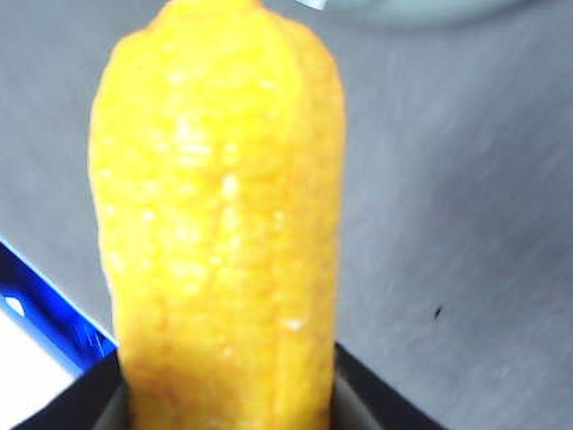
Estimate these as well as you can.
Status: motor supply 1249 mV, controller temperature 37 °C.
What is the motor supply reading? 1249 mV
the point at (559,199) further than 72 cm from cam nope
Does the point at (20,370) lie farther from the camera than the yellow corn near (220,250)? yep
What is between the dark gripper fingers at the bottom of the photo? A yellow ear of corn is between the gripper fingers.
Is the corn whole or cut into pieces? The corn looks whole.
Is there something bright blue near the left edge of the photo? Yes, there is.
